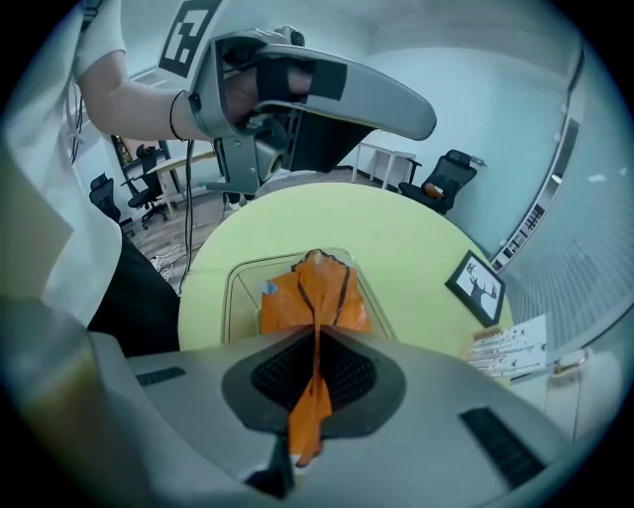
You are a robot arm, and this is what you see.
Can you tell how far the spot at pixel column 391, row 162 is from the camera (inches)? 67.6
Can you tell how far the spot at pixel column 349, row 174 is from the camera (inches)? 114.9
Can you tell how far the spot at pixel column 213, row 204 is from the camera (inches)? 74.7
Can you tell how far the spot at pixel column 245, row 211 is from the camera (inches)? 16.1
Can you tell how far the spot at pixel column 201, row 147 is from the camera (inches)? 60.6
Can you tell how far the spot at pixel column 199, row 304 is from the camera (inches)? 8.4
